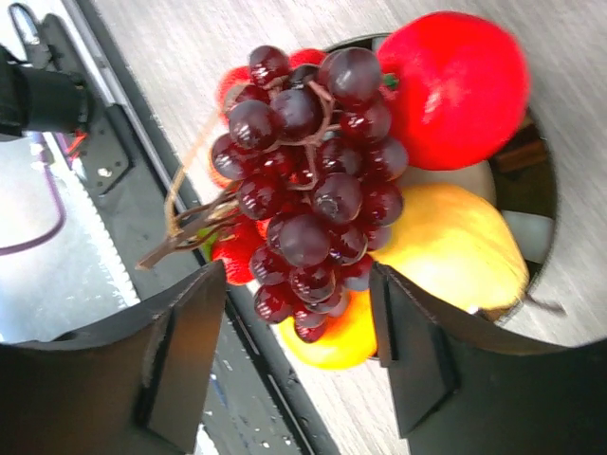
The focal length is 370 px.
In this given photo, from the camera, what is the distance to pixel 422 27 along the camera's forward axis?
0.17 metres

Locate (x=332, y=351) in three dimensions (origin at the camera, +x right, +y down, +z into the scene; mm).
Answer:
(17, 76, 228)

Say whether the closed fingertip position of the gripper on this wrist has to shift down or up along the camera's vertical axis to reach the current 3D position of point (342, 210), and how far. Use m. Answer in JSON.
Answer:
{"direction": "up", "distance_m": 0.024}

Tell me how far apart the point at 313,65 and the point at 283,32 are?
153mm

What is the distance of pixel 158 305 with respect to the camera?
96 millimetres

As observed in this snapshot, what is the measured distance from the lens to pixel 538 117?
22.3 cm

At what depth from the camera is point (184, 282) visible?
0.390 ft

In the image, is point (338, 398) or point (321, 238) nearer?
point (321, 238)

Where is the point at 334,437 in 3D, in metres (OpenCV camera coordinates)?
(0.026, 0.190, 0.332)

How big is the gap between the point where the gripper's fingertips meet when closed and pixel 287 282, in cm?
4.0

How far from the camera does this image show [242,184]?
164mm

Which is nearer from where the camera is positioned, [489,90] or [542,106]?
[489,90]

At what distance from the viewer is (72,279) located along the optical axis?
48.1 cm

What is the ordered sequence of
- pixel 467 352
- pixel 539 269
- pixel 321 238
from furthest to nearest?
pixel 539 269 → pixel 321 238 → pixel 467 352

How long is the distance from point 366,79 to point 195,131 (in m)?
0.25

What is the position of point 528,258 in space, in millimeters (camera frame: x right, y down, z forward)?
(131, 18, 215)

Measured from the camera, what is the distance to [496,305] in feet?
0.64

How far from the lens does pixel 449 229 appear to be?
18.6cm

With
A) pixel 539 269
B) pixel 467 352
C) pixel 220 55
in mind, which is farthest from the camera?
pixel 220 55

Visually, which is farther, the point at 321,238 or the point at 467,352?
the point at 321,238

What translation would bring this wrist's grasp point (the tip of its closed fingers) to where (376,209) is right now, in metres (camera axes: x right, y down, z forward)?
(0.033, -0.025, 0.011)

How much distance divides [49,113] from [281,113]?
33.2cm

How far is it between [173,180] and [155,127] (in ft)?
0.18

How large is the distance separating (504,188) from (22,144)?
1.852 ft

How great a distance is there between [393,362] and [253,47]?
27.5 centimetres

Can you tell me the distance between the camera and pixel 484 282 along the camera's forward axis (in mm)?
186

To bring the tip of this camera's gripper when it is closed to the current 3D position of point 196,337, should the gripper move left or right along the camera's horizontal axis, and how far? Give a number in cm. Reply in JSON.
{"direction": "left", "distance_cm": 3.0}
